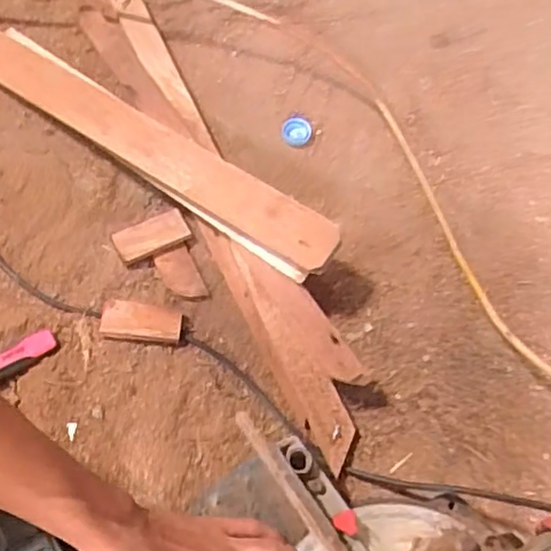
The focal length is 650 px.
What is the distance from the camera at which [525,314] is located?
68.2 cm

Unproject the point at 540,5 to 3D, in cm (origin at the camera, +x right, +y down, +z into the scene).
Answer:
(35.0, -35.8, 88.5)

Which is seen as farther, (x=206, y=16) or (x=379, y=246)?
(x=206, y=16)

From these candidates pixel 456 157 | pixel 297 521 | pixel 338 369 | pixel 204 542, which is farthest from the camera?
pixel 456 157

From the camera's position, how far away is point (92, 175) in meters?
0.737

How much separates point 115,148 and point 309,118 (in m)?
0.227

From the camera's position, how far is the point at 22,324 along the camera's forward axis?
0.639 m

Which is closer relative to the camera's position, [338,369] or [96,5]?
[338,369]

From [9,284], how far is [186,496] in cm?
29.3

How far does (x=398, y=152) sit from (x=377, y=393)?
0.281m

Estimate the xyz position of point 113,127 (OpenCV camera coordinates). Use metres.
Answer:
(-0.177, -0.162, 0.706)

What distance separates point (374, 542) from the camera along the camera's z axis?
51.9 cm

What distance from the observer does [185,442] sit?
1.936ft

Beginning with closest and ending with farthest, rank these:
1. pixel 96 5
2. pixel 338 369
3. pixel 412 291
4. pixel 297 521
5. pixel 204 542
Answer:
pixel 204 542 < pixel 297 521 < pixel 338 369 < pixel 412 291 < pixel 96 5

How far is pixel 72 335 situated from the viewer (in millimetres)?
635

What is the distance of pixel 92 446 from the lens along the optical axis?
592 mm

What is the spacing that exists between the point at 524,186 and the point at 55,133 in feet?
1.793

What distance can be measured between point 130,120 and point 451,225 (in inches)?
14.70

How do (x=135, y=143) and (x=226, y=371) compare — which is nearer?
(x=226, y=371)

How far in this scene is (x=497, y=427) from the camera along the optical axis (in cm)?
62.8

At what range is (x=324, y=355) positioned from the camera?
2.015ft

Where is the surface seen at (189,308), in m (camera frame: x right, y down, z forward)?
(-0.090, 0.035, 0.668)

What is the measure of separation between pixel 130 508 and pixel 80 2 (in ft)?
2.239
